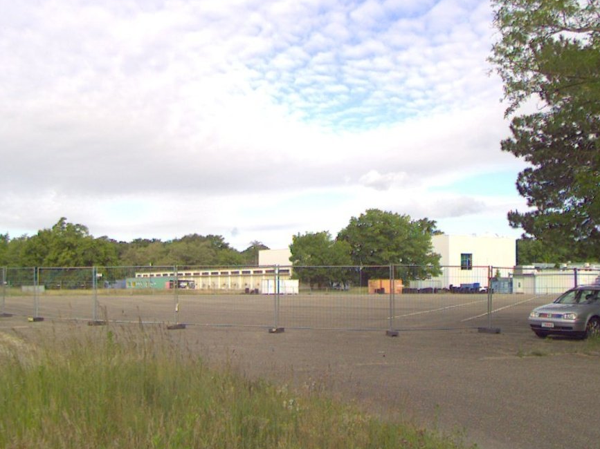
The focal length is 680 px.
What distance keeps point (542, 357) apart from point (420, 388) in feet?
17.3

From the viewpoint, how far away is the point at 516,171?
2434 cm

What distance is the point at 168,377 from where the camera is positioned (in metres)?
7.36

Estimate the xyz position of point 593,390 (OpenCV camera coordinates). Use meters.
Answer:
(4.05, 2.23, 9.61)

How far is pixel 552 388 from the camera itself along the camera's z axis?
9679 millimetres

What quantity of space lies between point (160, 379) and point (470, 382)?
16.6 ft

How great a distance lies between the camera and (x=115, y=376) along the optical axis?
682 centimetres

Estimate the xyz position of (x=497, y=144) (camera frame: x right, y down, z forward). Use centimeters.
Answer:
(707, -274, 2518)

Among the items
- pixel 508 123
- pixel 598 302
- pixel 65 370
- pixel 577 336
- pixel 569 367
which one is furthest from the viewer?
pixel 508 123

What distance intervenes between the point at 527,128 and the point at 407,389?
1256 centimetres

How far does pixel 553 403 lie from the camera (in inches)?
342

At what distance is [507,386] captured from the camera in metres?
9.74

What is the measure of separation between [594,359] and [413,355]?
3454mm

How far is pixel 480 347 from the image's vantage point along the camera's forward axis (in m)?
15.9

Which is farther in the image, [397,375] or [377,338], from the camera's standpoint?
[377,338]

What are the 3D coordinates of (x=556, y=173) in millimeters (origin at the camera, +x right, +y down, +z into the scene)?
(8419, -1603, 23247)

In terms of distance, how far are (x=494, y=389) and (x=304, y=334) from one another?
909 centimetres

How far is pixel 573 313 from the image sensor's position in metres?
18.5

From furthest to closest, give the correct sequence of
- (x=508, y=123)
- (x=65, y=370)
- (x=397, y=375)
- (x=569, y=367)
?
(x=508, y=123)
(x=569, y=367)
(x=397, y=375)
(x=65, y=370)

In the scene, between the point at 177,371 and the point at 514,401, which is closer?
the point at 177,371

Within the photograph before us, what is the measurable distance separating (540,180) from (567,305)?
7985 mm

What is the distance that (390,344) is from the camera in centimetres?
1617
